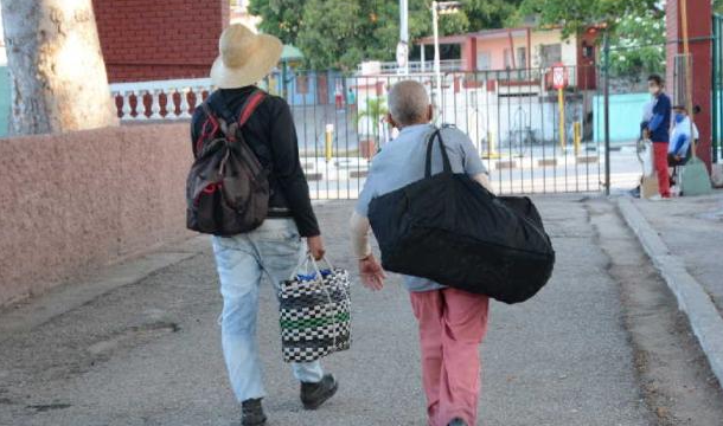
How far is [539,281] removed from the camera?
5432mm

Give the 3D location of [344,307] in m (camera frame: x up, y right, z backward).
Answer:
(-0.46, -0.08, -6.20)

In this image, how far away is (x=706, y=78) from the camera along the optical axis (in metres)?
19.1

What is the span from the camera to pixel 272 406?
666cm

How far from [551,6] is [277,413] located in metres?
40.4

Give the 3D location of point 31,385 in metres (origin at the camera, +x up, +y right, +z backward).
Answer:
(-1.02, -1.95, -7.49)

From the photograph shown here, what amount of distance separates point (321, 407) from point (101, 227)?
6.02 m

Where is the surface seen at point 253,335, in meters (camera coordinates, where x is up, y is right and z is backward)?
(-0.60, -0.53, -6.15)

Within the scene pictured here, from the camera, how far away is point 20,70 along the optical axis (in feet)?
43.0

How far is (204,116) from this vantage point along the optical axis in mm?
6231

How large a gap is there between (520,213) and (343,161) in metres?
26.5

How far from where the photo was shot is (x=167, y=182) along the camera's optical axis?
14.1 meters

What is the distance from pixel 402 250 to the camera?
5.32m

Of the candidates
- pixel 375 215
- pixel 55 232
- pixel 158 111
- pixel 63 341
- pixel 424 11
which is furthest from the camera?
pixel 424 11

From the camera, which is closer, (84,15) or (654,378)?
(654,378)

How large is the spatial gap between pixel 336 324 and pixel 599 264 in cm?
621

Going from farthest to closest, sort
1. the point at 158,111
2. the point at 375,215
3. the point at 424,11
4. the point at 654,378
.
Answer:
1. the point at 424,11
2. the point at 158,111
3. the point at 654,378
4. the point at 375,215

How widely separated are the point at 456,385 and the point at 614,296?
4.85m

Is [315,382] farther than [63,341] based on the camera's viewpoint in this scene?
No

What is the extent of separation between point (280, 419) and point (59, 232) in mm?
5286

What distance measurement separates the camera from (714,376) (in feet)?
23.2

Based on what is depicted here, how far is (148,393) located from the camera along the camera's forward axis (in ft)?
23.3

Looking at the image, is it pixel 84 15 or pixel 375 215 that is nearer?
pixel 375 215
